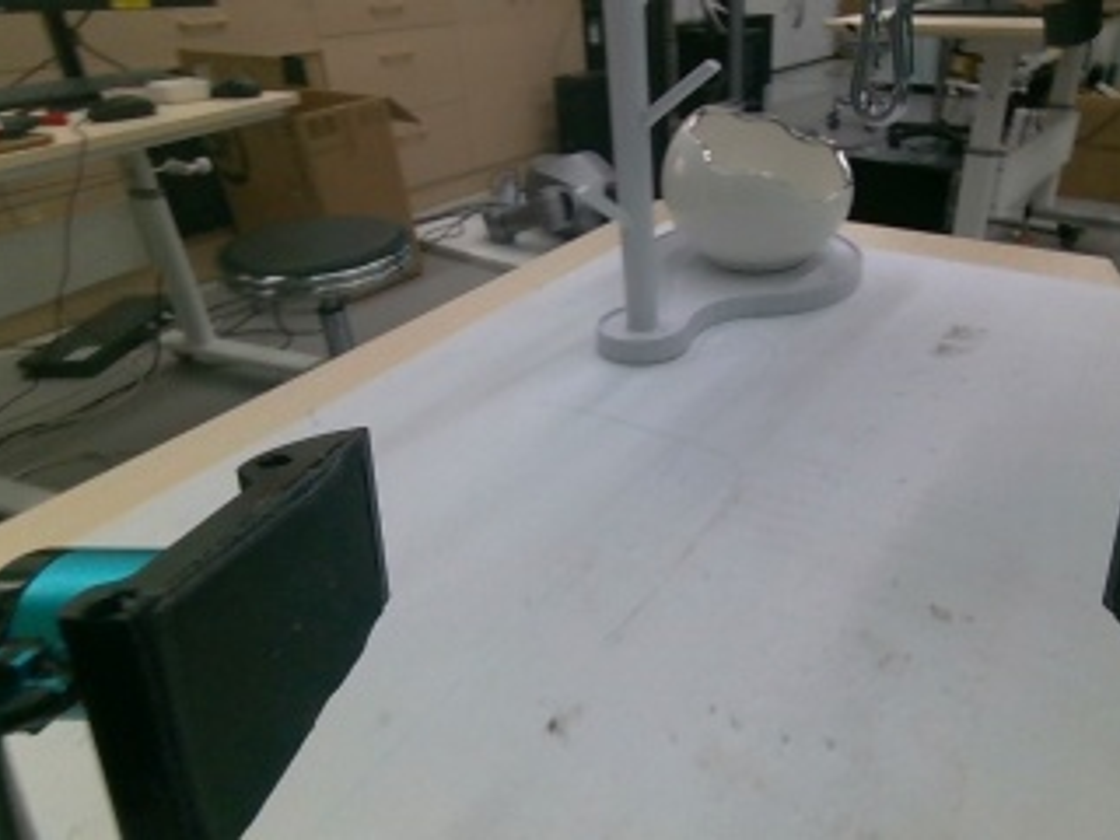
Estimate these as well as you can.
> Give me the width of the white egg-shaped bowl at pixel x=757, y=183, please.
0.127 meters
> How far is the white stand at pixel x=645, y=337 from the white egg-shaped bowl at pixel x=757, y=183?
0.128 meters
